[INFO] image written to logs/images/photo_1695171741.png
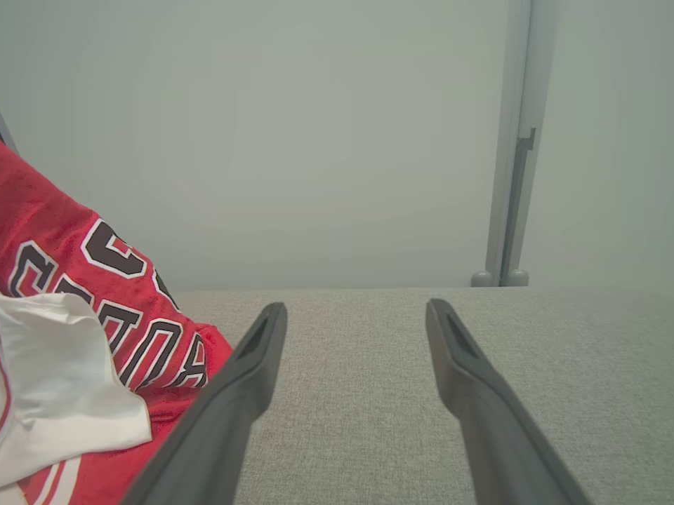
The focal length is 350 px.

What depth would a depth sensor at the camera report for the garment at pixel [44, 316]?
About 20.3 centimeters
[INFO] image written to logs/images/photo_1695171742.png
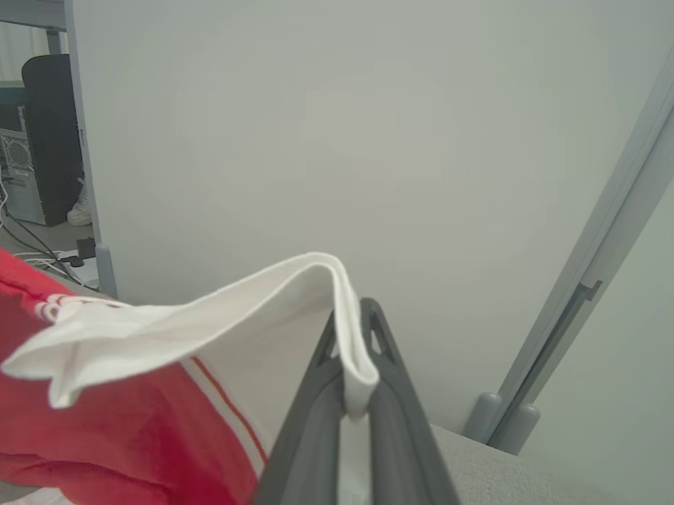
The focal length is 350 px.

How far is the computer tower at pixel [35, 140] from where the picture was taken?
About 103.3 centimeters
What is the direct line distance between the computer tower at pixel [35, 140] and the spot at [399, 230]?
About 113.9 centimeters
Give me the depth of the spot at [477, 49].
About 44.1 centimeters
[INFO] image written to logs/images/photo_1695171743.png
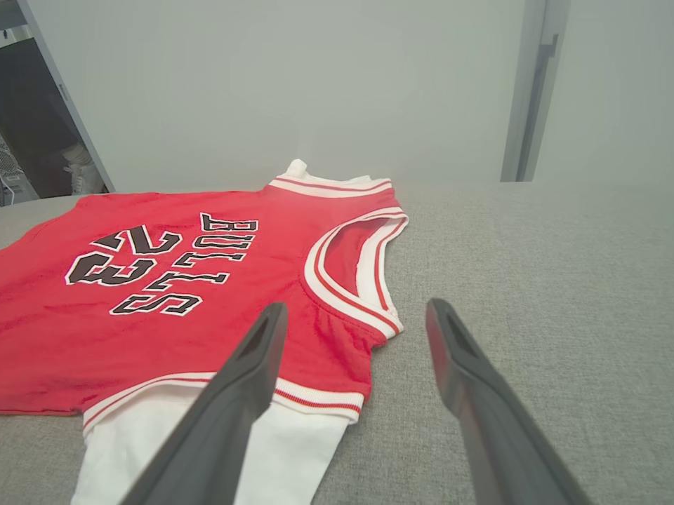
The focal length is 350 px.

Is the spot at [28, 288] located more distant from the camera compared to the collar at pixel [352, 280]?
Yes
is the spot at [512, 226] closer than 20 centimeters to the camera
No
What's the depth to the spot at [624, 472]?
About 14.5 centimeters
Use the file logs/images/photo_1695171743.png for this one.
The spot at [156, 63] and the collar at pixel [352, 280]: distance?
About 68.4 centimeters
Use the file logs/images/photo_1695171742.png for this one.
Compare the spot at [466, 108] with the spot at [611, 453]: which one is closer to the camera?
The spot at [466, 108]
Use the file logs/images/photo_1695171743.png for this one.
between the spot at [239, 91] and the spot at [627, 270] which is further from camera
The spot at [239, 91]
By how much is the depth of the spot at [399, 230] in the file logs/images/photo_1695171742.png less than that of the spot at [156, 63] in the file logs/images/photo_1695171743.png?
11.7 centimeters
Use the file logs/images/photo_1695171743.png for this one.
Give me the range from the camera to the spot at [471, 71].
About 60.3 centimeters
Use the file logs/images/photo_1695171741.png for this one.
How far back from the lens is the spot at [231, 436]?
About 6.9 centimeters
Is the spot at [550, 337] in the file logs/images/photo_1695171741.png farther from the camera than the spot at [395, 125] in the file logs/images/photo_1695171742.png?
No
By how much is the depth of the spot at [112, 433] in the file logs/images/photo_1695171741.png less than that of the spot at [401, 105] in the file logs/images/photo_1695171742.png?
27.7 centimeters
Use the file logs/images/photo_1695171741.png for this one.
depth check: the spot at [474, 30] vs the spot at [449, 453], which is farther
The spot at [474, 30]
